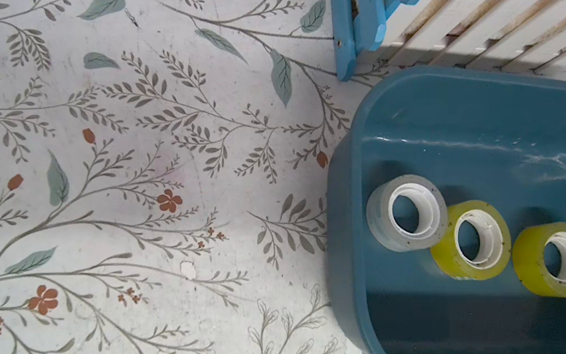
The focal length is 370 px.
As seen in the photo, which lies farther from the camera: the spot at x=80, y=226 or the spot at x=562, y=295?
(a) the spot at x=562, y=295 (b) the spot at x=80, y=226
(a)
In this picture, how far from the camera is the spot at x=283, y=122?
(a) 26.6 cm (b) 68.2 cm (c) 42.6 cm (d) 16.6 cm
(a)
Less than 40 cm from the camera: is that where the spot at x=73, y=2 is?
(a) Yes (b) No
(a)
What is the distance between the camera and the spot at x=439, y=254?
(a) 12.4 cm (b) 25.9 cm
(b)
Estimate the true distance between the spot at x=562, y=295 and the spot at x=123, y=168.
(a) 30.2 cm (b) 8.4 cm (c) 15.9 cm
(a)
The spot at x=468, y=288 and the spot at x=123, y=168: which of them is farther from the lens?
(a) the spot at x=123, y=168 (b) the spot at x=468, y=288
(b)
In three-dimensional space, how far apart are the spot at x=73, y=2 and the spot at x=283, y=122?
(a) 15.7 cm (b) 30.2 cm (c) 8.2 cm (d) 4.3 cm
(a)
